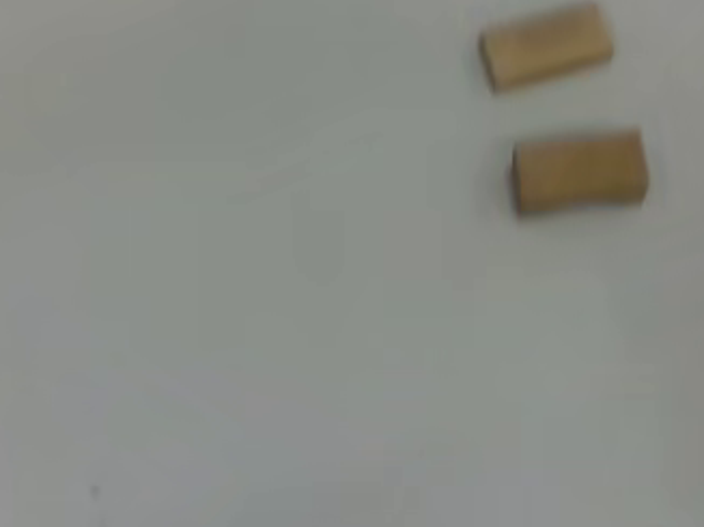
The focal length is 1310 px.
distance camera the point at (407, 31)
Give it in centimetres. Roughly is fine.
about 70 cm
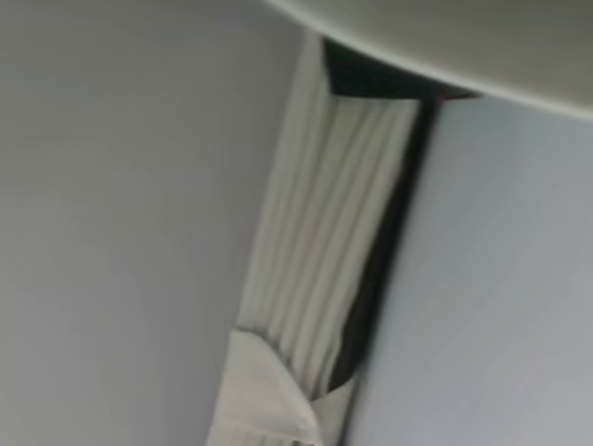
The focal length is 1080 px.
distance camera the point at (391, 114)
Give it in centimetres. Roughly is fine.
about 111 cm
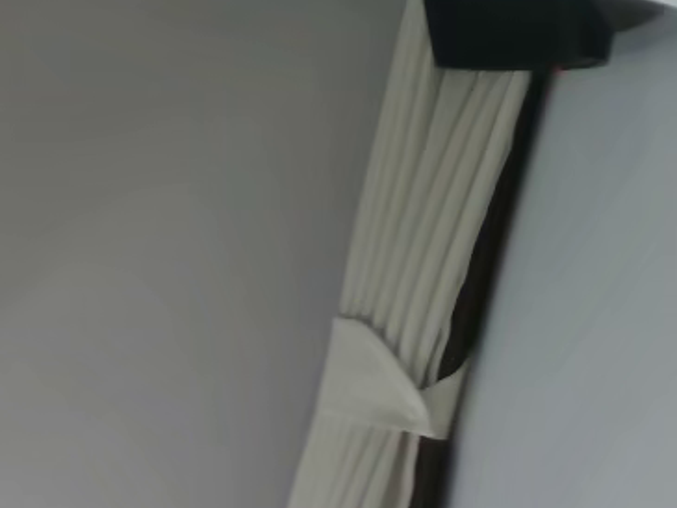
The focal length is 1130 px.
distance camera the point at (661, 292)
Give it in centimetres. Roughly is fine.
about 76 cm
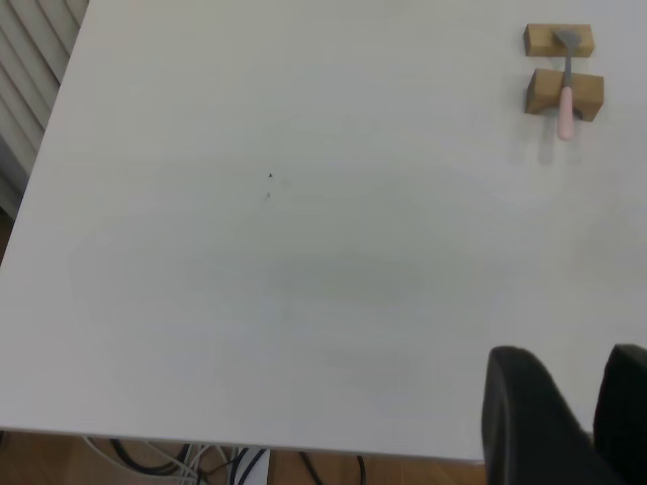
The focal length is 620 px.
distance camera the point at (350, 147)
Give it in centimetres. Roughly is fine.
about 57 cm
